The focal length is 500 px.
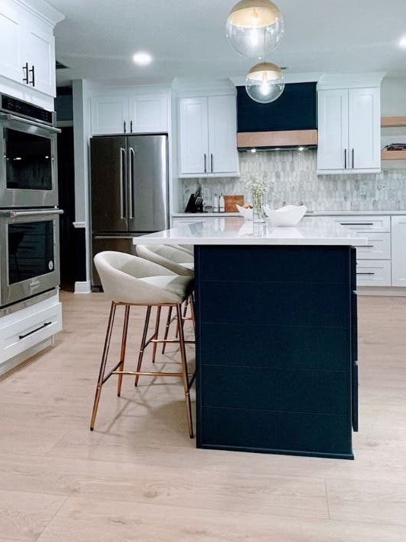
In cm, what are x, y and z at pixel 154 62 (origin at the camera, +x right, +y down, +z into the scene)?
(-51, -220, 502)

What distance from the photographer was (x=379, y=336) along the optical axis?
3.99m

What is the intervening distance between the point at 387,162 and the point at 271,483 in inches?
192

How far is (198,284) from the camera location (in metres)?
2.19

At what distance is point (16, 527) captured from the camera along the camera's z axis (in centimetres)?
180

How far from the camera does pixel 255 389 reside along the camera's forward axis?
221 centimetres

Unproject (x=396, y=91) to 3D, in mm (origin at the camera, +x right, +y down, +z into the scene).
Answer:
(2382, -2202, 5876)

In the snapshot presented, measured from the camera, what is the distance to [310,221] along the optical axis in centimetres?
353

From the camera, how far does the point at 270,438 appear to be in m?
2.25

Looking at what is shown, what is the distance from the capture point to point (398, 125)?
18.8 feet

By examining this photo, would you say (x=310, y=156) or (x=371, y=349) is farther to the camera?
(x=310, y=156)

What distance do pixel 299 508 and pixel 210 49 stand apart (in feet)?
13.4

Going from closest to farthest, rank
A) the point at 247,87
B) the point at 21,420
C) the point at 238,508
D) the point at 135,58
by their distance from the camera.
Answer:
1. the point at 238,508
2. the point at 21,420
3. the point at 247,87
4. the point at 135,58

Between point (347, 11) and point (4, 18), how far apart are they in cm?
253

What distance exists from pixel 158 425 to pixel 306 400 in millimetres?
779

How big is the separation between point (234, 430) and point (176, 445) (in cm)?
28

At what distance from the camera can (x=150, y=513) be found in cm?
186

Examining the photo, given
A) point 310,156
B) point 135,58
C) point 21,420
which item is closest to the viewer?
point 21,420

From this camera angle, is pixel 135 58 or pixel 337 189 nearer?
pixel 135 58

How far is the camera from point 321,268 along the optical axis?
207 cm

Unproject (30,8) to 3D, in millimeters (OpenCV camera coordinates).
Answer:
(-1210, -1830, 3278)

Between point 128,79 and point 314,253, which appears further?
point 128,79

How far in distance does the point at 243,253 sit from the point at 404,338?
7.77ft
